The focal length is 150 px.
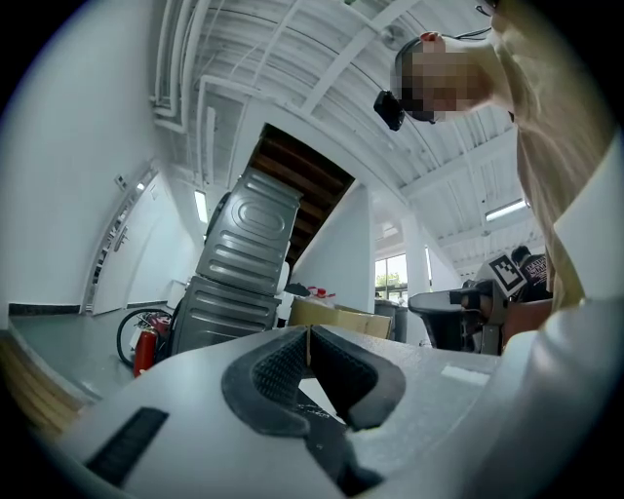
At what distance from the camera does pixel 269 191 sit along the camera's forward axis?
1005mm

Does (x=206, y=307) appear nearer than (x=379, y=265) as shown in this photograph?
Yes

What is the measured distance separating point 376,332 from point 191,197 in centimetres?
398.5

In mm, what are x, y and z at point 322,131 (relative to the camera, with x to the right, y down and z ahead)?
(99, -1187, 1202)

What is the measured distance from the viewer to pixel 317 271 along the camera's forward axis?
2102mm

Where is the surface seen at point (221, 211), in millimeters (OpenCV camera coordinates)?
(-546, -242, 793)

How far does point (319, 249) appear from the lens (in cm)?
225.6

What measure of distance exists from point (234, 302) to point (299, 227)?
159.5cm

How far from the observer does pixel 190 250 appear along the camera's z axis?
3.489 m

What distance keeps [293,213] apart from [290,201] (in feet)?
0.354

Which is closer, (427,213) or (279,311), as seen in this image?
(279,311)

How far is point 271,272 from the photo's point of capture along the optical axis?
0.880 meters

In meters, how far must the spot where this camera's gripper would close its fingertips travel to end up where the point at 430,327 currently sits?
0.217

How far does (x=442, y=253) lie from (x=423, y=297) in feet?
12.849

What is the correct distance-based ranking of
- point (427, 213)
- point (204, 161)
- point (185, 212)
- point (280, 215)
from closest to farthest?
1. point (280, 215)
2. point (204, 161)
3. point (427, 213)
4. point (185, 212)

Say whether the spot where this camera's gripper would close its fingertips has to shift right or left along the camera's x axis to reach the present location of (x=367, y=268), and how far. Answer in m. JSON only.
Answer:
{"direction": "right", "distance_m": 0.524}

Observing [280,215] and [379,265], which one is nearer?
[280,215]

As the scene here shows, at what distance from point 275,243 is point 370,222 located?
1094 mm

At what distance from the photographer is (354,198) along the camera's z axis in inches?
74.88

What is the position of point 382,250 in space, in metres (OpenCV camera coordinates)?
(2.685, -0.037, 5.284)

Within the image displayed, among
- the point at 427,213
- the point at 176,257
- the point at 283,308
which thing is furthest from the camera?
the point at 176,257

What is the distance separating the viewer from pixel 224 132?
1396 mm

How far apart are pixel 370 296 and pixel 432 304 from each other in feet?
3.956

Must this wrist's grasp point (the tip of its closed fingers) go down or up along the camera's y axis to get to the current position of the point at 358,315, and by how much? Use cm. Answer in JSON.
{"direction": "down", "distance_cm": 32.0}

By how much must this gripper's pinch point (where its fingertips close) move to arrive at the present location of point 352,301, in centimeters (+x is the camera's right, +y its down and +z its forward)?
(38.9, 43.8, 127.1)

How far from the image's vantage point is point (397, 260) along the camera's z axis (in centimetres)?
566.9

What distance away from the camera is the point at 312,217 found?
215.2cm
